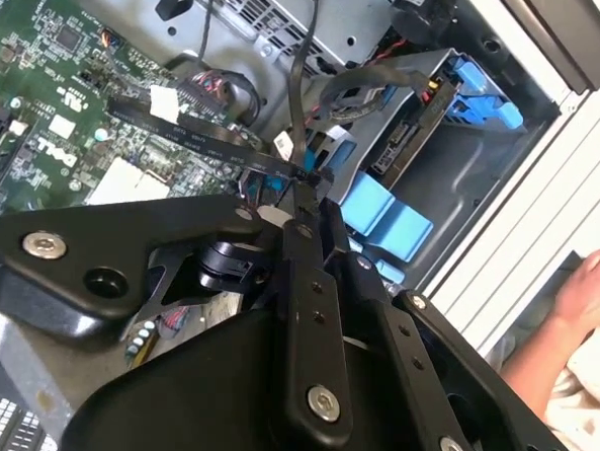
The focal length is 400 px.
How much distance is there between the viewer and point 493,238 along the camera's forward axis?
0.440 metres

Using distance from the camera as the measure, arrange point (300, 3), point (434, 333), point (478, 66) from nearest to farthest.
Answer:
1. point (434, 333)
2. point (478, 66)
3. point (300, 3)

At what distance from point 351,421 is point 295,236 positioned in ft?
0.196

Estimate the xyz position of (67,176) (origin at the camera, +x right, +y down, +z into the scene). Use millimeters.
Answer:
(-167, -35, 284)

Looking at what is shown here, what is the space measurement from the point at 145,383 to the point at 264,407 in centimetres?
2.0

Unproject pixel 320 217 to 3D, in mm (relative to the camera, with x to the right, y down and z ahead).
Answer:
(8, -3, 149)

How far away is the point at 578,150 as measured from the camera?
1.419 ft

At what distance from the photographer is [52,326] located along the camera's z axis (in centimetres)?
6.3

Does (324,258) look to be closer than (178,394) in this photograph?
No

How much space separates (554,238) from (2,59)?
547 mm

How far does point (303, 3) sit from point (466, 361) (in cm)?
20.1

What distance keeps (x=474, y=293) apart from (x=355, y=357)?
1.367 ft

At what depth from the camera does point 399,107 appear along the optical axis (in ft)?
0.674

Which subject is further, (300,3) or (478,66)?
(300,3)

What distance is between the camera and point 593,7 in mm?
196

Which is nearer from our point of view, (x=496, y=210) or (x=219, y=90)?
(x=496, y=210)

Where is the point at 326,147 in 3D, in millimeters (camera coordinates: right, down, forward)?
(17, -50, 258)

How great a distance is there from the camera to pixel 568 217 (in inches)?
18.12

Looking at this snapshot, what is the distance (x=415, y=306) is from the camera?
4.48 inches

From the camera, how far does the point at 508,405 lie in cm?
8.9

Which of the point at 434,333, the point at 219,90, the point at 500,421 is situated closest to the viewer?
the point at 500,421

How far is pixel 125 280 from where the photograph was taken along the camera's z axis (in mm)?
70

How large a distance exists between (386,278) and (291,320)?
0.151m
